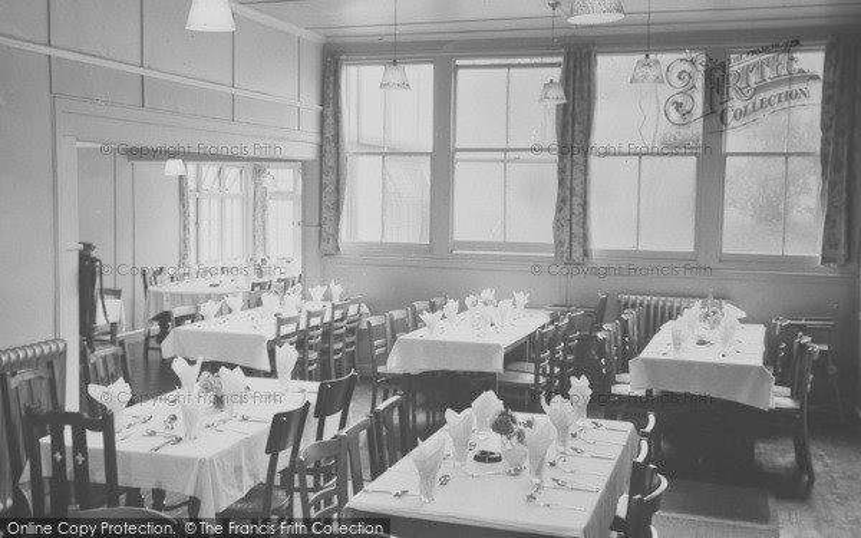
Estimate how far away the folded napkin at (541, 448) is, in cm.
425.8
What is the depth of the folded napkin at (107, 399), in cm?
514.8
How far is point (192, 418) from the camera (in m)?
5.004
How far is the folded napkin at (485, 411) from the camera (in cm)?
500.8
